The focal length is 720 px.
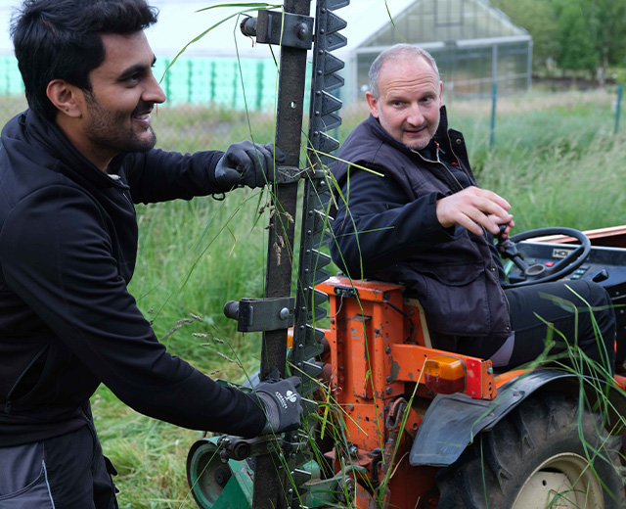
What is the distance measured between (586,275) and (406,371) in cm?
135

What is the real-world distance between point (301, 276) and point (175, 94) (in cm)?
988

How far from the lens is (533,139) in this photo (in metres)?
11.1

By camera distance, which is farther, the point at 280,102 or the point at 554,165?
the point at 554,165

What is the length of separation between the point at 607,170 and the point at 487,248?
543 centimetres

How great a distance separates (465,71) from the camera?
22359mm

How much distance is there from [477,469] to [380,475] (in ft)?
1.14

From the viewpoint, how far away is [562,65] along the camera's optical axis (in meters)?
52.8

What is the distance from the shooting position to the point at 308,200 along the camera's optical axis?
2289mm

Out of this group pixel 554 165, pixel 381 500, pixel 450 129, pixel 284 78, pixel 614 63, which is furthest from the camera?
pixel 614 63

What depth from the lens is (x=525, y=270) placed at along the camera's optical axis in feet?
11.1

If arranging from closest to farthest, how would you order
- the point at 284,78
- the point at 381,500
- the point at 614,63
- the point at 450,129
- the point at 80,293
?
1. the point at 80,293
2. the point at 284,78
3. the point at 381,500
4. the point at 450,129
5. the point at 614,63

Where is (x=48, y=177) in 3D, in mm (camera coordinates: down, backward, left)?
(-190, -1773, 655)

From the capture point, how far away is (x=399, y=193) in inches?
106

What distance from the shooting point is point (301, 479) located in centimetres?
241

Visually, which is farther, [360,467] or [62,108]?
[360,467]

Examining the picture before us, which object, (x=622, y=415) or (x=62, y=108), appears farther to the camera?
(x=622, y=415)

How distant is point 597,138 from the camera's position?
9.88m

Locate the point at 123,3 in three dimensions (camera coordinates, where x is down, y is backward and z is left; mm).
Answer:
(-649, -1854, 490)

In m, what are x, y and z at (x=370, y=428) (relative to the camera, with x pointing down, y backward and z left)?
(0.65, -2.70, -0.22)

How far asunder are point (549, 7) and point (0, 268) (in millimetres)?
58247

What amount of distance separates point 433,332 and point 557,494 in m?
0.71

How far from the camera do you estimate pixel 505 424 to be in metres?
2.63
